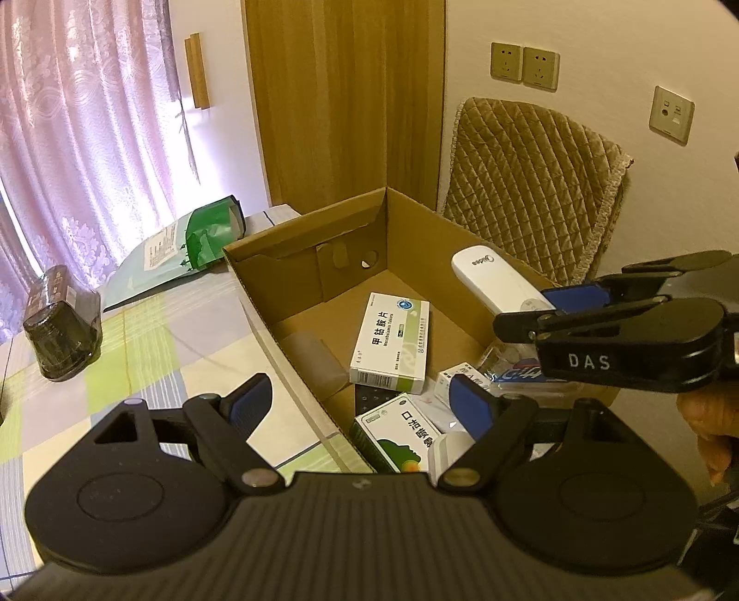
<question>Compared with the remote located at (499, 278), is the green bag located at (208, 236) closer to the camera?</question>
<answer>no</answer>
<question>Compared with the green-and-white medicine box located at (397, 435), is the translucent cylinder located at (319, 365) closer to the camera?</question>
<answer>no</answer>
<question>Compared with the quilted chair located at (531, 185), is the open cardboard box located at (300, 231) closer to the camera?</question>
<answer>yes</answer>
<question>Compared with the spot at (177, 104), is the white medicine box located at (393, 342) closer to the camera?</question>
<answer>yes</answer>
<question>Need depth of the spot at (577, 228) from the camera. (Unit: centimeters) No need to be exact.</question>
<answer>57 centimeters</answer>
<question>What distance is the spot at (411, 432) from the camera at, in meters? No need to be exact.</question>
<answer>0.26 meters</answer>
